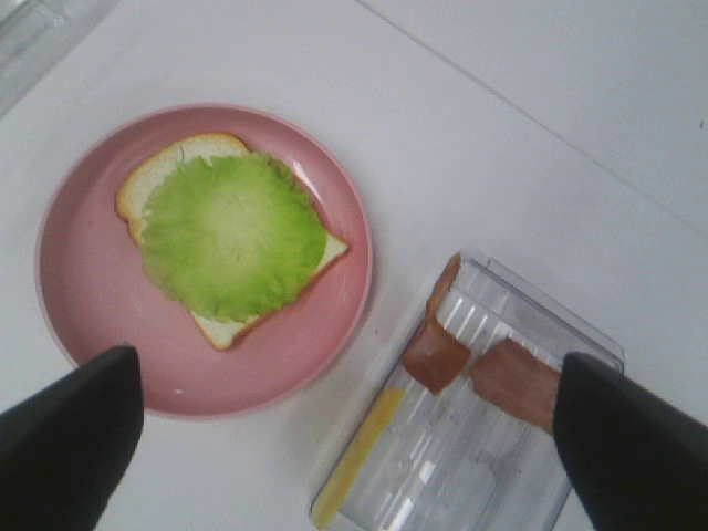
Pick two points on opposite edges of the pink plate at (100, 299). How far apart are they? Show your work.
Actual size ≈ 20.0 cm
Opposite edges: (71, 171), (343, 346)
Size in pixels = √((343 - 71)² + (346 - 171)²) = 323 px
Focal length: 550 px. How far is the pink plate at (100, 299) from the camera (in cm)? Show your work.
Distance = focal length × actual size / size in pixels = 550 × 20.0 / 323 = 34.1 cm
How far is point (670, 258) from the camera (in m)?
0.446
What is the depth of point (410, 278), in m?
0.401
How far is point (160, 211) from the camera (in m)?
0.350
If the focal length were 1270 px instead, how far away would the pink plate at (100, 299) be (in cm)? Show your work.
Distance = focal length × actual size / size in pixels = 1270 × 20.0 / 323 = 78.6 cm
